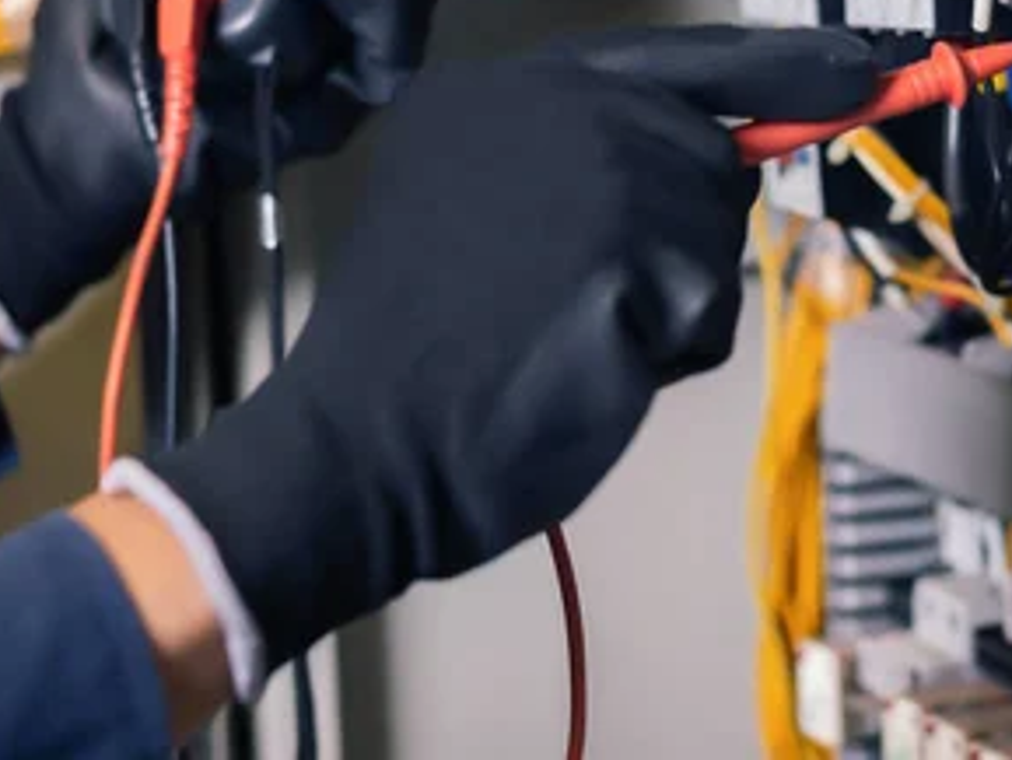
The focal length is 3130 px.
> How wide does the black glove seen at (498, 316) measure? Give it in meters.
From the image, the width of the black glove seen at (498, 316) is estimated at 0.095 meters.
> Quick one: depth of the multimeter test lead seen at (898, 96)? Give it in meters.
Relative to the camera, the multimeter test lead seen at (898, 96) sits at a depth of 0.825 meters.
